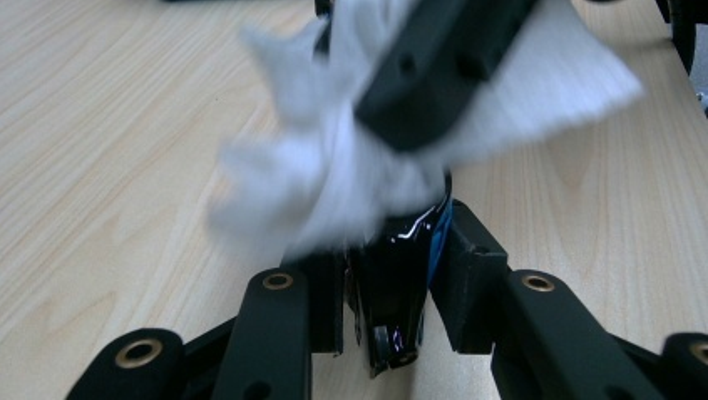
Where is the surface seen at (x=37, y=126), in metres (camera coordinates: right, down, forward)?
(-0.170, -0.040, 0.193)

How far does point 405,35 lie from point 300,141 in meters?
0.025

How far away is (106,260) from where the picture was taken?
0.144 metres

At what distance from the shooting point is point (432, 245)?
0.081 metres

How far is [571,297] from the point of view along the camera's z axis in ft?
0.218

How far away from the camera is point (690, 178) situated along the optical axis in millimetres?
162

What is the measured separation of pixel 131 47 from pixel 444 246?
25.4 centimetres

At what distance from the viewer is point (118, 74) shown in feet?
0.722

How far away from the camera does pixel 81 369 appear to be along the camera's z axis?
120 mm

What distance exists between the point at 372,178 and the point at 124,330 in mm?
114

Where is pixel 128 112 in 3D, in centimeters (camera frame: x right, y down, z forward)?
(-12.4, -4.8, 19.8)

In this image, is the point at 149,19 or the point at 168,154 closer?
the point at 168,154

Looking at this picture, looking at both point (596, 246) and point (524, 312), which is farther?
point (596, 246)

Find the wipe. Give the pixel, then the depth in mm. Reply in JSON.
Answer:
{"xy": [325, 174], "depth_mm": 65}

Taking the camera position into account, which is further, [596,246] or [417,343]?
[596,246]

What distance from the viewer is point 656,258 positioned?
13.9 centimetres

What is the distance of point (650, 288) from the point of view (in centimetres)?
13.2
